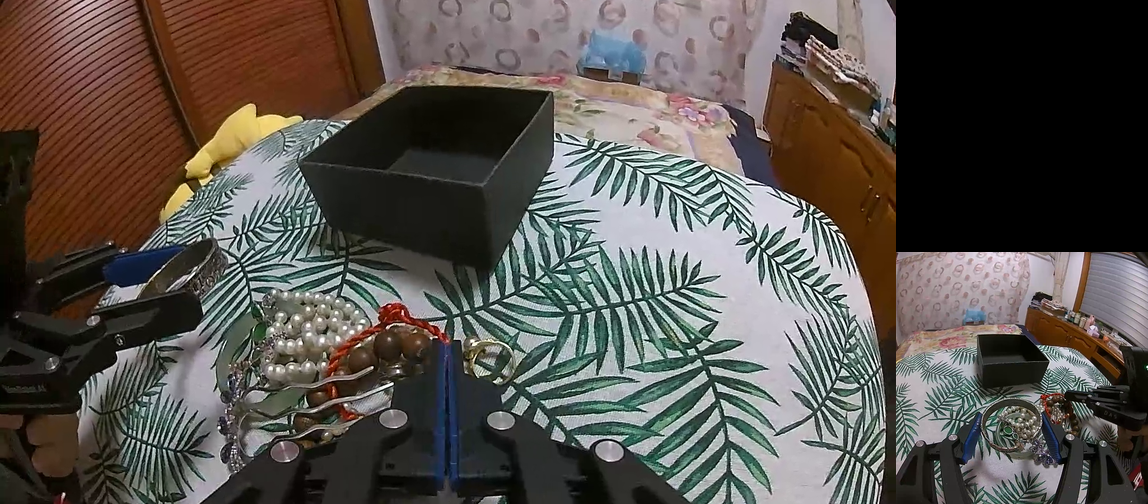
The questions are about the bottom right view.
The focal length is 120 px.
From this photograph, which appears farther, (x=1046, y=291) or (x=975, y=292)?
(x=1046, y=291)

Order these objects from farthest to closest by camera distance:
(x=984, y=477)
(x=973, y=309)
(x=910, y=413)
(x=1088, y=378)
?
(x=973, y=309), (x=1088, y=378), (x=910, y=413), (x=984, y=477)

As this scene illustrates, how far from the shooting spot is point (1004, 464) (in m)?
0.125

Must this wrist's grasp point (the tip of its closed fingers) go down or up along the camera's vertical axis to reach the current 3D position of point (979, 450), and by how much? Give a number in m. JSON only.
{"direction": "down", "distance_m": 0.056}

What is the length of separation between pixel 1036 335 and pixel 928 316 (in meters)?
1.878

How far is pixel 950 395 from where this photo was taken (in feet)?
0.608

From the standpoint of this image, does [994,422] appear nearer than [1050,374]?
Yes

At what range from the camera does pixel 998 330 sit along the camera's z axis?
125.7cm

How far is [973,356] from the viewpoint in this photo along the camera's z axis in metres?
0.287

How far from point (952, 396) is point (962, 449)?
0.149m

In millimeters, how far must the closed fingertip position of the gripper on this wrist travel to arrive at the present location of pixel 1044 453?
73

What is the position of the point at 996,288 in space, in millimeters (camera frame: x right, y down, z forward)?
(-385, -1509, 1541)

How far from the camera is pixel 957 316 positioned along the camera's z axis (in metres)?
1.559

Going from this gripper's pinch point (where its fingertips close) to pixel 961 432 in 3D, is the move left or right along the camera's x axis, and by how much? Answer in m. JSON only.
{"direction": "left", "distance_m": 0.036}

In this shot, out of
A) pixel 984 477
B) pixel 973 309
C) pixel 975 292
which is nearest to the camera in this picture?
pixel 984 477

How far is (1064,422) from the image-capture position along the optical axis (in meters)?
0.195

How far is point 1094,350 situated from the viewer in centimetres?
110.4

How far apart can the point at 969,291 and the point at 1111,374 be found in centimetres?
224.1

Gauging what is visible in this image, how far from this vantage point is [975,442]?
0.271 feet

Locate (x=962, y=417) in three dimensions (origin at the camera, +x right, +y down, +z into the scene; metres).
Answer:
(-0.092, 0.061, 0.162)

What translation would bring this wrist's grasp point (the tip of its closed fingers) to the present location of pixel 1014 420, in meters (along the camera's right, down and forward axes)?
(0.000, 0.023, 0.046)

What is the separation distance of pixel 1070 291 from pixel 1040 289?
58.6 cm

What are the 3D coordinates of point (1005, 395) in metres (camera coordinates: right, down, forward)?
(-0.030, 0.031, 0.216)

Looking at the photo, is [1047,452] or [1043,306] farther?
[1043,306]

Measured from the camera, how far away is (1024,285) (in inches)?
65.73

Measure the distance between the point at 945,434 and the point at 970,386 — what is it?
4.13 inches

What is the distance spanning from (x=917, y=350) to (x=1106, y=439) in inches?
48.54
